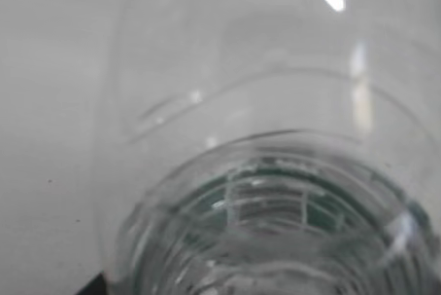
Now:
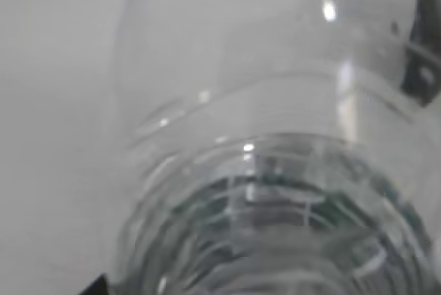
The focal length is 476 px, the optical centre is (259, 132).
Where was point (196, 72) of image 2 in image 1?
[105, 64]
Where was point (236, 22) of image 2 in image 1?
[145, 7]
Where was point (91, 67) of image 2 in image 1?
out of view
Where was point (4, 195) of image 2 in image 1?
out of view
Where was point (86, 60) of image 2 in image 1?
out of view
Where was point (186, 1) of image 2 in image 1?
out of view
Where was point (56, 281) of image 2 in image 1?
out of view
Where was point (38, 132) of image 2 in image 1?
out of view
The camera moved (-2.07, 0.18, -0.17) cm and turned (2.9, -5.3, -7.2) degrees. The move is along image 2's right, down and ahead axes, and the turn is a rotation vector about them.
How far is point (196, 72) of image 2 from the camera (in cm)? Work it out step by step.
Match in image 1: (105, 64)
Lens distortion: small
With the camera's turn undone = (105, 64) rotated by (-2.9, 5.3, 7.2) degrees = (161, 74)
Disparity in x = 161 - 196 = -35 px
Pixels from centre = 161 - 259 = -98 px
Depth = (focal length · move right - pixels from centre · move ahead) / disparity = (476 · (-2.07) - (-98) · (-0.17)) / (-35) = (-985.32 - 16.66) / (-35) = -1001.98 / (-35) = 28.6 cm
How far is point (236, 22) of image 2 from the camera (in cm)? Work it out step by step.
Match in image 1: (145, 7)
Lens distortion: small
With the camera's turn undone = (145, 7) rotated by (-2.9, 5.3, 7.2) degrees = (206, 24)
Disparity in x = 206 - 236 = -30 px
Pixels from centre = 206 - 259 = -53 px
Depth = (focal length · move right - pixels from centre · move ahead) / disparity = (476 · (-2.07) - (-53) · (-0.17)) / (-30) = (-985.32 - 9.01) / (-30) = -994.33 / (-30) = 33.1 cm
